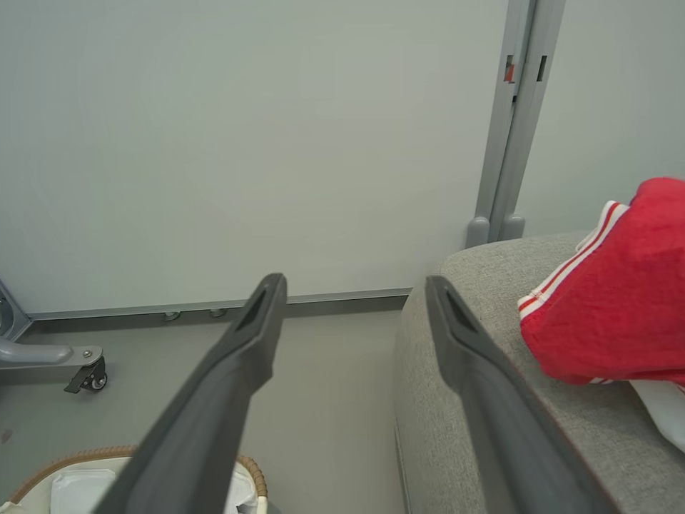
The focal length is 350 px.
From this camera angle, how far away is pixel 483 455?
0.068m

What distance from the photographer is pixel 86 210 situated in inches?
23.52

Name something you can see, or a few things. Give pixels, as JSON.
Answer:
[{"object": "seat", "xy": [449, 399]}]

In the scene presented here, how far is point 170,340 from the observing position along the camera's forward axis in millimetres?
745

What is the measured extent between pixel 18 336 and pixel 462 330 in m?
0.944

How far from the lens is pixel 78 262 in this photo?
25.81 inches

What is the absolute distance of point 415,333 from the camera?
351 millimetres

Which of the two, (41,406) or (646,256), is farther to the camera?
(41,406)

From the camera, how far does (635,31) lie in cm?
47.8

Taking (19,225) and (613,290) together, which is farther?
(19,225)

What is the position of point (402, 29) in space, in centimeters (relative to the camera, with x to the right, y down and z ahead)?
(8.3, -31.3, 47.3)

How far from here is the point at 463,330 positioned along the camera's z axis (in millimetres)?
86

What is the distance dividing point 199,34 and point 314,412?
596 millimetres

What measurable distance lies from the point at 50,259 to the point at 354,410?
63.3cm

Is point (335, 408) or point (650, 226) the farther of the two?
point (335, 408)

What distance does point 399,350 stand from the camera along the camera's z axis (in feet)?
1.320

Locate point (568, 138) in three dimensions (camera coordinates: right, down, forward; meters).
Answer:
(0.373, -0.195, 0.565)

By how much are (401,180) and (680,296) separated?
18.51 inches
